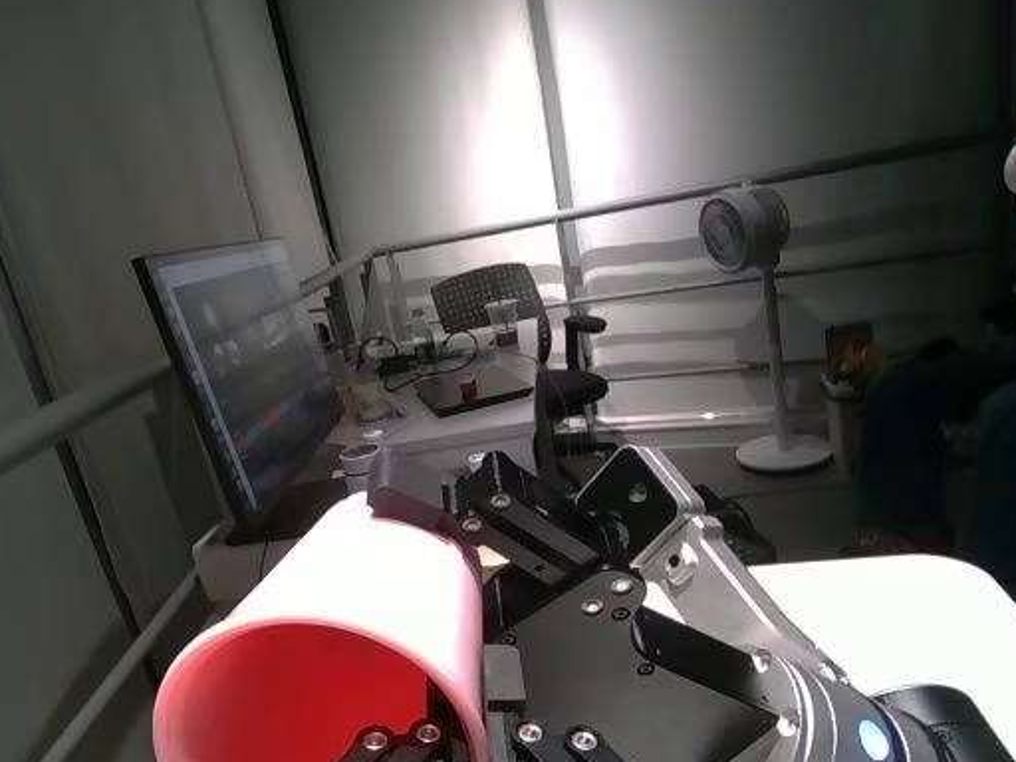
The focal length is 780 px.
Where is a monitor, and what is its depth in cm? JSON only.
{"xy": [237, 330], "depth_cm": 114.3}
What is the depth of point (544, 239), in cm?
309.9
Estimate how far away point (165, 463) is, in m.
1.31
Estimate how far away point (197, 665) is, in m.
0.17
